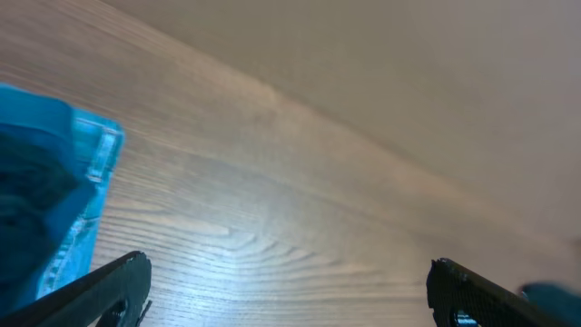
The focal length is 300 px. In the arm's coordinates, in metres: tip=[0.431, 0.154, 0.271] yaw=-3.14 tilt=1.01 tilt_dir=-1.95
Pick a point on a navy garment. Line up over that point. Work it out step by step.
Navy garment: at (47, 192)
Where the gripper would land: (155, 292)
Gap right in the image ≈ -0.103 m
Gap up in the image ≈ 0.065 m
Image right, in the arm's axes = (cos(yaw), sin(yaw)) = (cos(-3.14), sin(-3.14)) = (-1.000, -0.002)
Image up, in the arm's axes = (-sin(yaw), cos(yaw)) = (0.002, -1.000)
Move = gap right × image right + gap up × image up = -0.103 × (-1.000, -0.002) + 0.065 × (0.002, -1.000) = (0.103, -0.065) m
Goal = tip + move = (0.431, 0.154) + (0.103, -0.065) = (0.534, 0.089) m
Length of the move = √(0.103² + (-0.065)²) = 0.122 m
Already lined up (within 0.02 m)? 0.122 ≥ 0.02, so no
